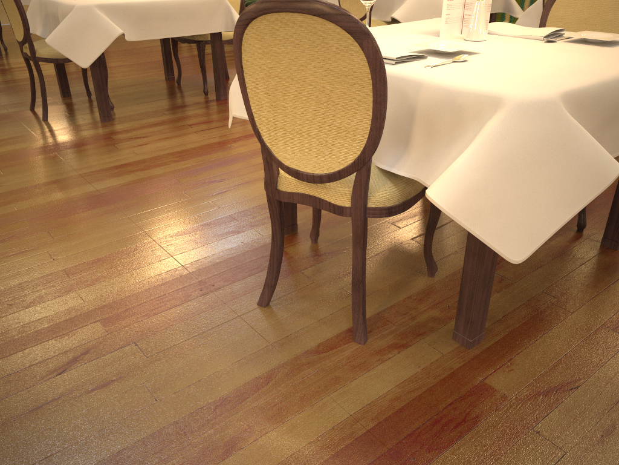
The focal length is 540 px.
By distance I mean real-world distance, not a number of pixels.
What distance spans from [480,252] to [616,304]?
2.20 ft

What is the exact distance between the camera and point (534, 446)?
1.27 metres

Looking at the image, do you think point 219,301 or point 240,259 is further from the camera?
point 240,259

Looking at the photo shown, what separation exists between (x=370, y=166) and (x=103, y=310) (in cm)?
102

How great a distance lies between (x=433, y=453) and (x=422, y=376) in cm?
25

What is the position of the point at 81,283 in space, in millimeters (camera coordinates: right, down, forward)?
(-816, 181, 1918)

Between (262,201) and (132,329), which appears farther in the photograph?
(262,201)

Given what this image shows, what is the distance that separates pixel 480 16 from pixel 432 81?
64 centimetres

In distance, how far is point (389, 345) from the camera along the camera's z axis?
1599 mm

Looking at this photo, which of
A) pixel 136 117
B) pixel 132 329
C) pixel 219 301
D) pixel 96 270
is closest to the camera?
pixel 132 329

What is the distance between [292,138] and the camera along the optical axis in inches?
57.2

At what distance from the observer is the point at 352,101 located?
1.30 metres

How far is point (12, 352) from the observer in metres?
1.59

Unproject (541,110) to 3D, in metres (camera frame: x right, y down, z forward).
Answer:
(0.51, -0.27, 1.18)

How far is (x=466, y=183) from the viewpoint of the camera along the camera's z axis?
117cm

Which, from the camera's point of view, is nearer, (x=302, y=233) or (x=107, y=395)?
(x=107, y=395)

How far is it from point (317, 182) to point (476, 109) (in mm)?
448

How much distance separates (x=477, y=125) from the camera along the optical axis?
4.15 feet

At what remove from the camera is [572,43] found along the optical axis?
5.86 ft

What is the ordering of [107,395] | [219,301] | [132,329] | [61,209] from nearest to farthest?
1. [107,395]
2. [132,329]
3. [219,301]
4. [61,209]

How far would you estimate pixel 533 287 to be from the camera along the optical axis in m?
1.86

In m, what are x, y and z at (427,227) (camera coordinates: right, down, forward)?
(0.40, -0.02, 1.84)

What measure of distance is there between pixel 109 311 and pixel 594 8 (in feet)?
7.54
